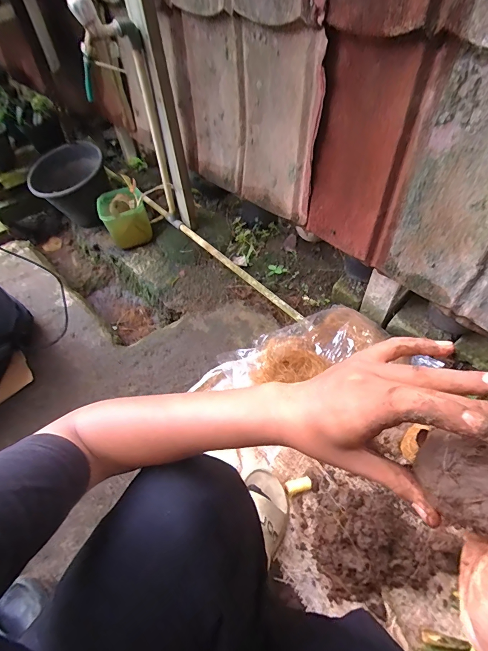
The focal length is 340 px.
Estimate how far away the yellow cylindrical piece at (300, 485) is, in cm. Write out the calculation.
Edge pixels: (285, 490), (312, 481)
True span ≈ 6.2 cm
Apparent span = √((312 - 285)² + (490 - 481)²) = 28 px
Distance from the camera = focal length × true span / apparent span = 340 × 6.2 / 28 = 75.3 cm
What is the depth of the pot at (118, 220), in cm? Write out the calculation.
Edge pixels: (113, 190), (132, 248)
True span ≈ 22.0 cm
Apparent span = √((132 - 113)² + (248 - 190)²) = 61 px
Distance from the camera = focal length × true span / apparent span = 340 × 22.0 / 61 = 122.6 cm
